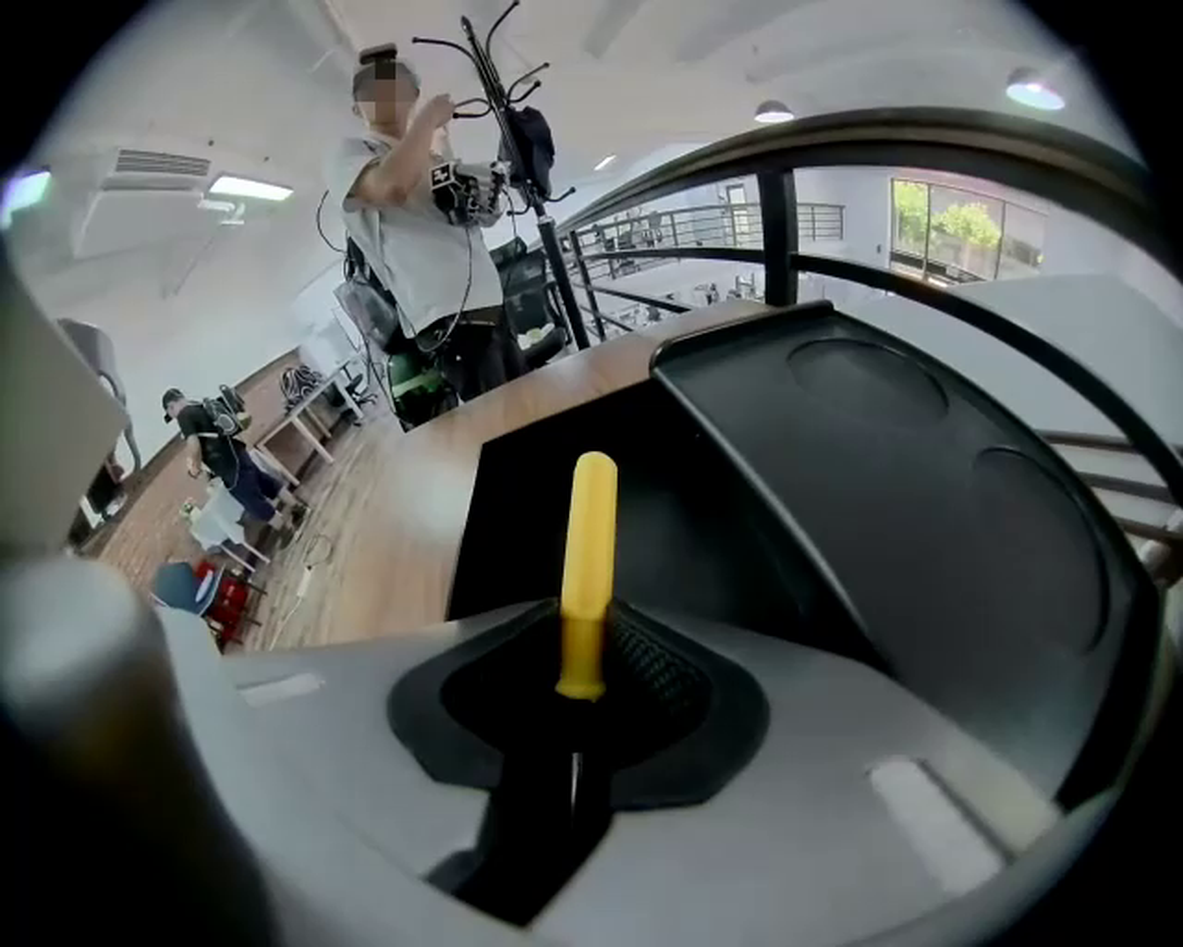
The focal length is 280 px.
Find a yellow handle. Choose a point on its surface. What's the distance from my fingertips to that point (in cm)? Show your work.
Where the fingertips would meet: at (574, 598), depth ≈ 10.7 cm
Yellow handle: at (588, 557), depth ≈ 10.1 cm
Forward = object depth - fingertip depth = 10.1 - 10.7 = -0.6 cm
Right of the fingertips ≈ 0.6 cm
Down from the fingertips ≈ -1.9 cm
Straight-line distance = √(forward² + right² + down²) = √((-0.6)² + 0.6² + (-1.9)²) = 2.1 cm
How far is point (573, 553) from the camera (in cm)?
10.2
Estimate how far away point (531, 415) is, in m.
0.30
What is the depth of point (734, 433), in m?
0.10
